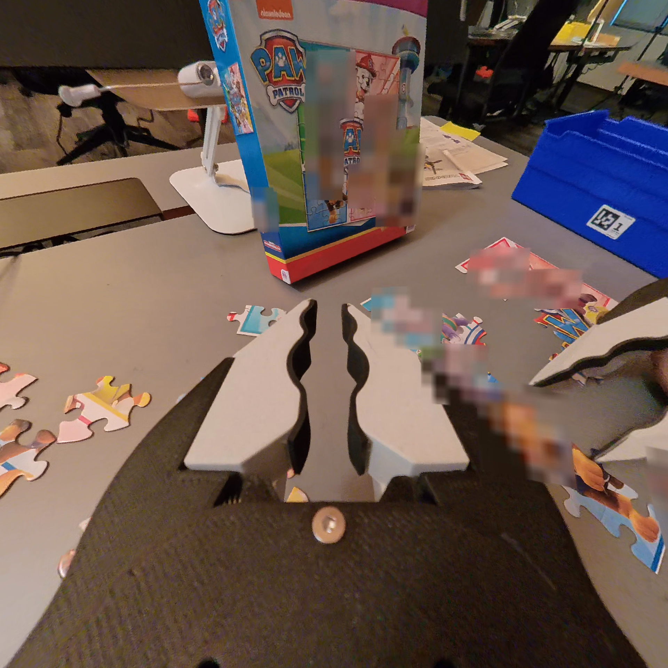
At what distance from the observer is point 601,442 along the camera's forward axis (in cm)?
21.6

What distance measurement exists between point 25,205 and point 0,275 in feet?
0.398

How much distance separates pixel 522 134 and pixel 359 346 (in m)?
4.113

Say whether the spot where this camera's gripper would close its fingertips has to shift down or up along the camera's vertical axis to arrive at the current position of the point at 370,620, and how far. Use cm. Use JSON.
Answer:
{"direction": "down", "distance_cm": 5.5}

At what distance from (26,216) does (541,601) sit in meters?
0.474

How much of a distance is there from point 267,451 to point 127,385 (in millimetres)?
189

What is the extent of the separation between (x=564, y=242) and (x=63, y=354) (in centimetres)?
57.3

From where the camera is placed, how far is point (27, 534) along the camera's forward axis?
148 mm

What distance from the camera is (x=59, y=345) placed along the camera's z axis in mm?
215

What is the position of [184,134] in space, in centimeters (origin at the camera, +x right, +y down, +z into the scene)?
(-112.4, -149.5, 210.4)

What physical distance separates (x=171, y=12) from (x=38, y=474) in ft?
1.013

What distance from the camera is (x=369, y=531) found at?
0.049m

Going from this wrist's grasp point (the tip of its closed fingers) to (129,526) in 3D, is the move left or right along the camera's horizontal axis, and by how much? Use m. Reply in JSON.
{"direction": "left", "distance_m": 0.039}

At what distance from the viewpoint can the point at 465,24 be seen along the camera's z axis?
0.330 metres

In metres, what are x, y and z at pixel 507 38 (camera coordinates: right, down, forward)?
(1.239, -2.111, 2.002)

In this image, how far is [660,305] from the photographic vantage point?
190mm

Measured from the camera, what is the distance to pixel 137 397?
19.7cm

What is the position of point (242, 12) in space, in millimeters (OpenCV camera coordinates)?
(-54, -189, 165)

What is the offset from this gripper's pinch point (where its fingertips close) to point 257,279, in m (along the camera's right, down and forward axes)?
(-0.077, -0.040, 0.130)

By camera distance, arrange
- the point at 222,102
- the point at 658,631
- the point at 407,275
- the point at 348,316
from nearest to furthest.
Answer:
the point at 348,316 < the point at 658,631 < the point at 222,102 < the point at 407,275

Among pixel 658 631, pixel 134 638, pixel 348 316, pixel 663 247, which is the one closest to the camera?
pixel 134 638

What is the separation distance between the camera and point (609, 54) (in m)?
3.157

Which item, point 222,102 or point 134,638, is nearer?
point 134,638

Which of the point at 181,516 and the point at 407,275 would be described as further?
the point at 407,275

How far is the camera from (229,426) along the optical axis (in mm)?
72

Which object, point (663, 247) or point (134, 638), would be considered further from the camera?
point (663, 247)

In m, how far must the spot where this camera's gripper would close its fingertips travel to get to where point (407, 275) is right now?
0.186
